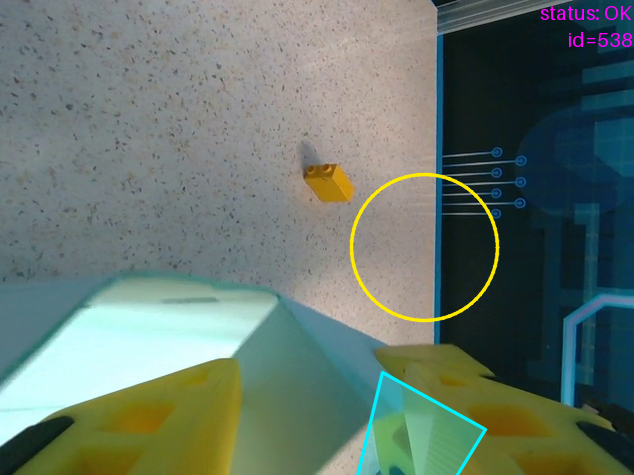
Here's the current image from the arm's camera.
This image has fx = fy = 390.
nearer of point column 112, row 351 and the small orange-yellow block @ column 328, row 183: Point column 112, row 351
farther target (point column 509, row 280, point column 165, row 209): Point column 509, row 280
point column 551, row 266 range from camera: 64.9cm
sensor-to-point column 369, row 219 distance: 47.4cm
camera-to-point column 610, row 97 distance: 59.6cm
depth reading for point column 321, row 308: 38.8cm
